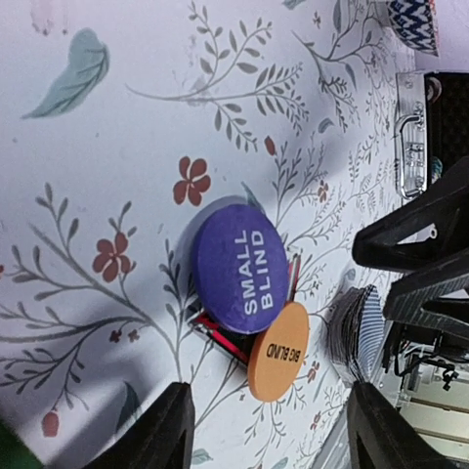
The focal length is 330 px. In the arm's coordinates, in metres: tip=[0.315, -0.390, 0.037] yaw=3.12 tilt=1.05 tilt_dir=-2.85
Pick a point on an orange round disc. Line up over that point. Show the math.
Orange round disc: at (278, 352)
Going straight down, the gripper lands at: (191, 365)
Gap right in the image ~ 0.037 m
Gap up in the image ~ -0.008 m (as if seen from straight overhead; perspective puts the point's pixel above the landing spot)
Image right, in the arm's axes = (cos(yaw), sin(yaw)) = (cos(3.12), sin(3.12)) = (-1.000, 0.022)
Image up, in the arm's axes = (-sin(yaw), cos(yaw)) = (-0.022, -1.000)
Move = gap right * image right + gap up * image up = 0.037 * (-1.000, 0.022) + (-0.008) * (-0.022, -1.000) = (-0.037, 0.009) m
Target = tip + move = (0.315, -0.390) + (-0.037, 0.009) = (0.278, -0.381) m
Length of the move = sqrt((-0.037)**2 + 0.009**2) = 0.038 m
Already lined up (within 0.02 m)? 0.038 >= 0.02, so no
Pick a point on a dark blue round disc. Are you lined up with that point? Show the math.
Dark blue round disc: at (237, 251)
Going straight down, the gripper lands at: (191, 365)
Gap right in the image ~ 0.017 m
Gap up in the image ~ 0.040 m
Image right, in the arm's axes = (cos(yaw), sin(yaw)) = (cos(3.12), sin(3.12)) = (-1.000, 0.022)
Image up, in the arm's axes = (-sin(yaw), cos(yaw)) = (-0.022, -1.000)
Move = gap right * image right + gap up * image up = 0.017 * (-1.000, 0.022) + 0.040 * (-0.022, -1.000) = (-0.018, -0.040) m
Target = tip + move = (0.315, -0.390) + (-0.018, -0.040) = (0.297, -0.430) m
Length of the move = sqrt((-0.018)**2 + (-0.040)**2) = 0.044 m
Lined up (within 0.02 m)? 0.044 >= 0.02, so no
